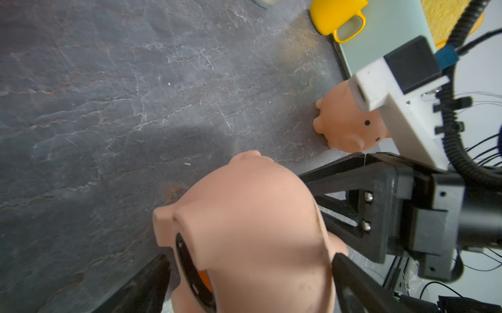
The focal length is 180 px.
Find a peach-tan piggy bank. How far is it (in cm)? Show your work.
Position in the image: (354, 129)
Opposite edges: (326, 95), (368, 148)
Size in the image = sqrt((368 - 326)**2 + (148 - 95)**2) = 68 px
Real size ~ 10.7 cm
Depth = focal length * real size / size in the image = 180 * 10.7 / 68 = 28.3 cm
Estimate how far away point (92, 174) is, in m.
0.117
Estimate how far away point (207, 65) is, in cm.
19.6
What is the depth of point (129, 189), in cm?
12.8
